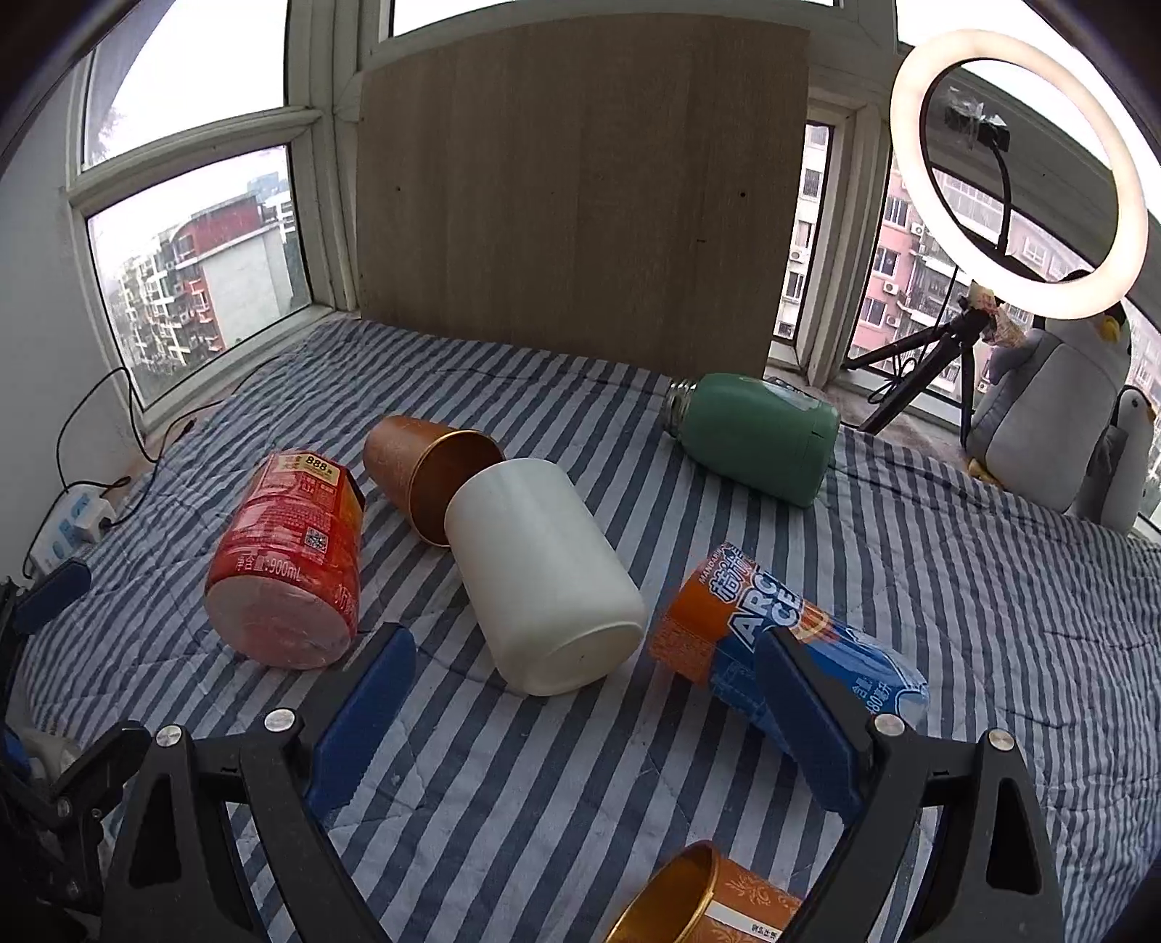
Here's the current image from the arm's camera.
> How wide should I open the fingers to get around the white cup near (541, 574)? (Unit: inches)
The white cup near (541, 574): about 2.7 inches.
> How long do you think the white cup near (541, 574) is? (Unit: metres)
I'd guess 0.114 metres.
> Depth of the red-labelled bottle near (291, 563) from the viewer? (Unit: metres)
Its depth is about 0.165 metres.
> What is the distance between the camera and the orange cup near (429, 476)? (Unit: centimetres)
The orange cup near (429, 476) sits about 24.8 centimetres away.
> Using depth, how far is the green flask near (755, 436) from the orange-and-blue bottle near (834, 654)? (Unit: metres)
Straight line: 0.165 metres.
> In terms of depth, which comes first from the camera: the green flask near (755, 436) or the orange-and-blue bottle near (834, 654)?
That's the orange-and-blue bottle.
